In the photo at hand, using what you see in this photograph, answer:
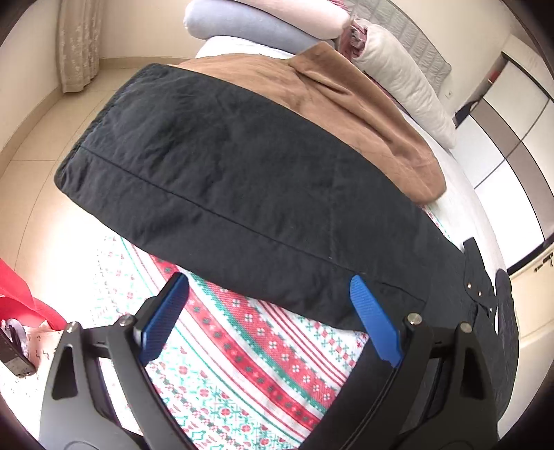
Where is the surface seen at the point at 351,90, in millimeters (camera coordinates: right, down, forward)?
(148, -234, 313)

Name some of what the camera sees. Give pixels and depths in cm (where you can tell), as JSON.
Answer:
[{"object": "red bag", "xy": [20, 297]}, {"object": "patterned blanket", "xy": [259, 346], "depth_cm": 13.7}, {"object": "brown garment", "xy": [346, 104], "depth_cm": 30.6}]

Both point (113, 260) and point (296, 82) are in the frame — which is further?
point (296, 82)

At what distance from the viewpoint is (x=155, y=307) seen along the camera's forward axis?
75 millimetres

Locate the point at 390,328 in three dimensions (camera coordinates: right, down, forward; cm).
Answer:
(4.8, 4.2, 6.7)

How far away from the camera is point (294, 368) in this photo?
134 mm

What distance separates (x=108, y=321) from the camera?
108 millimetres

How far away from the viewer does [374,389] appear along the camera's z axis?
12.0 centimetres

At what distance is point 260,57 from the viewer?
0.320m

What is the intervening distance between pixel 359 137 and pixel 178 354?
12.45 inches

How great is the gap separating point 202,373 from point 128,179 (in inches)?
5.71

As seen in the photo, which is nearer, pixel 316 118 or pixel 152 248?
pixel 152 248

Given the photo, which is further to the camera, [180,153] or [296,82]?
[296,82]

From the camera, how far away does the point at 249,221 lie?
0.477 ft

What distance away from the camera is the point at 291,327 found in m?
0.152

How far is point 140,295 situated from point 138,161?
0.318ft

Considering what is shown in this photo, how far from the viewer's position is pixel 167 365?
4.29 inches

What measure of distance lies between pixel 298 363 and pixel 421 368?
118 mm
